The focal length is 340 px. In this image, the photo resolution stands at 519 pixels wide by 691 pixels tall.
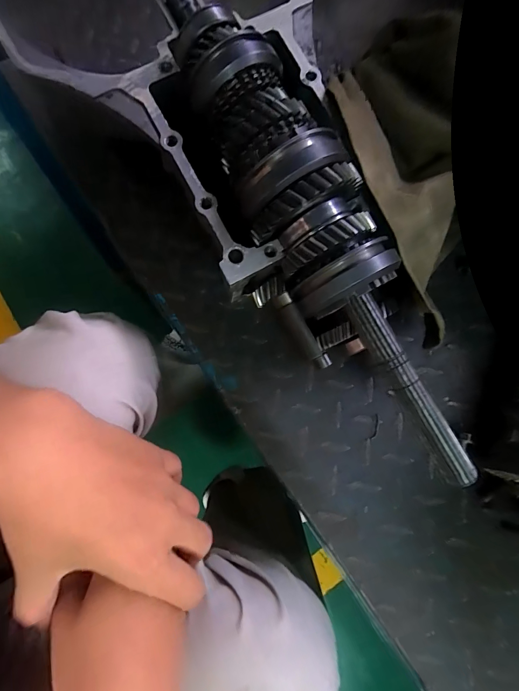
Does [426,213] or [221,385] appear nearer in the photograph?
[426,213]

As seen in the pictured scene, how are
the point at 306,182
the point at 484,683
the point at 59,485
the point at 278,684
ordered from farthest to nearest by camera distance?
1. the point at 484,683
2. the point at 278,684
3. the point at 306,182
4. the point at 59,485

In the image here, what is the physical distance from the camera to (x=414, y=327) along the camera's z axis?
1.121 feet

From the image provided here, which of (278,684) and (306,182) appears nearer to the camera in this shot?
(306,182)

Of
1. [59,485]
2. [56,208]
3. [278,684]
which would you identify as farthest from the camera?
[56,208]

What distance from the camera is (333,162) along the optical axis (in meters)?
0.204

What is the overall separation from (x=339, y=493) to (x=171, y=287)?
24.0cm

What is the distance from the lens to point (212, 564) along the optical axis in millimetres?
307

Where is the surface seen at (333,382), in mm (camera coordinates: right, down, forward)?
(66, 33, 321)

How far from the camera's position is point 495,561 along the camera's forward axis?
0.299 meters

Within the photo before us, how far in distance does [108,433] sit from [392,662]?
1.024 meters

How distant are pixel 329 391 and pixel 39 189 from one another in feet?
4.295

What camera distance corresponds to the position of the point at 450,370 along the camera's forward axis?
339 millimetres

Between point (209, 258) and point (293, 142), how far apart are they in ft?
0.502

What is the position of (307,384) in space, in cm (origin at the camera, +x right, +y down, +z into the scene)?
(4.2, 3.6, 31.8)

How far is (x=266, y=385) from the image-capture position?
314 mm

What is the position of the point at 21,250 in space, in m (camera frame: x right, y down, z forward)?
(-0.808, -0.324, 1.061)

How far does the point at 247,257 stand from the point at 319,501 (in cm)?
21.1

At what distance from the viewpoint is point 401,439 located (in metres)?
0.316

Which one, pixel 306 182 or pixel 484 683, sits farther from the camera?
pixel 484 683

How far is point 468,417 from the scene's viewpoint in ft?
1.083

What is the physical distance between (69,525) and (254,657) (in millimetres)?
157

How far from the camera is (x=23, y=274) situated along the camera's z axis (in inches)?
43.01
